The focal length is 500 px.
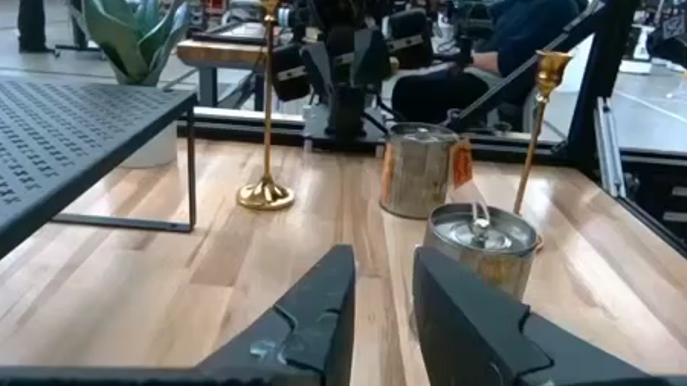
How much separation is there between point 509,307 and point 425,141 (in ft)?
1.571

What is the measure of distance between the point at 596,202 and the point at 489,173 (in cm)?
15.0

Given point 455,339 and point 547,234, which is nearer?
point 455,339

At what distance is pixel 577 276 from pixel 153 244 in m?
0.416

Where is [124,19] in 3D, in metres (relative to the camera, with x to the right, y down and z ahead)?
(-0.280, -0.223, 0.626)

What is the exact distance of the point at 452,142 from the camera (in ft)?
1.825

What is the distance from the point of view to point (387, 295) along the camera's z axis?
0.432 metres

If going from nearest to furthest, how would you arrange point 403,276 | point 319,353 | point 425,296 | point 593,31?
point 319,353 < point 425,296 < point 403,276 < point 593,31

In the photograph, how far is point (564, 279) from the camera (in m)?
0.479

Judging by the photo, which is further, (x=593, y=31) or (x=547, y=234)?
(x=593, y=31)

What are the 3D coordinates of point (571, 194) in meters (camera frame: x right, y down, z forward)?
(0.318, 0.002, 0.690)

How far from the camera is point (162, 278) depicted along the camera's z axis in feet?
1.409

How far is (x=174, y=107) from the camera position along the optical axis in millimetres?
429

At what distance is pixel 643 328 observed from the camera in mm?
414

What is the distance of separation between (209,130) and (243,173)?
16.0 cm

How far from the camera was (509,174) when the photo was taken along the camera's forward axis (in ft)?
2.436

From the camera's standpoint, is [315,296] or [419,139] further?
[419,139]

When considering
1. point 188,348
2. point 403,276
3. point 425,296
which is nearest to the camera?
point 425,296

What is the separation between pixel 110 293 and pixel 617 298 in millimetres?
450

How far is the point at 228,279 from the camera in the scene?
43.6 centimetres

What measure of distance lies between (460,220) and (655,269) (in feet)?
0.915

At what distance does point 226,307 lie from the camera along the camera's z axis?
40.1cm

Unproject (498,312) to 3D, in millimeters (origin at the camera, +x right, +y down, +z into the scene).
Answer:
(23, 18, 74)
